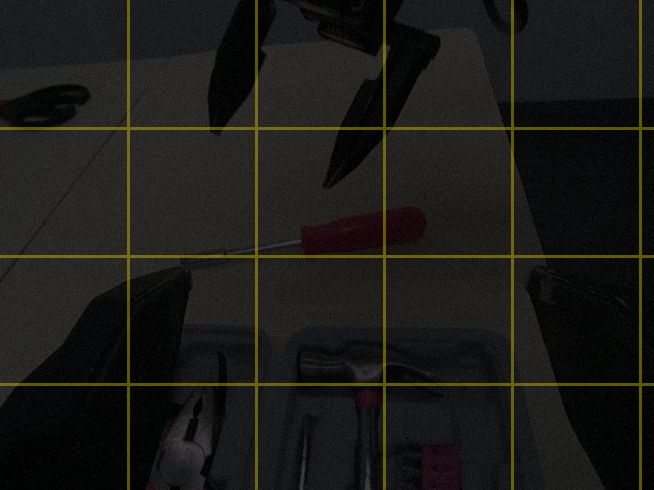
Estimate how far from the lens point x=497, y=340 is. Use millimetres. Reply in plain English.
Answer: Maybe 252 millimetres.
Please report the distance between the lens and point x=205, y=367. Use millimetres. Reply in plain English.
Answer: Point x=205, y=367 sits about 278 millimetres away.
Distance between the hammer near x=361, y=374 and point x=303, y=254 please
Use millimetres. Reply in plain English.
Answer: Looks like 118 millimetres.
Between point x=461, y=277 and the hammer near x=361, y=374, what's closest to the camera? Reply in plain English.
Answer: The hammer near x=361, y=374, I think.
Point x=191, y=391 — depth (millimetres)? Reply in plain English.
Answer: Roughly 268 millimetres.
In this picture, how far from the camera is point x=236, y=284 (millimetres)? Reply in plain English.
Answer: About 333 millimetres.
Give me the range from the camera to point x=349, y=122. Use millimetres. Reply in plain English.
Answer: 231 millimetres, roughly.
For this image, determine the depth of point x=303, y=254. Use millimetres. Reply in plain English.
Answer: Depth: 346 millimetres.
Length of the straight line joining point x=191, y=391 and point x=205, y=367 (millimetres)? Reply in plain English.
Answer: Approximately 15 millimetres.
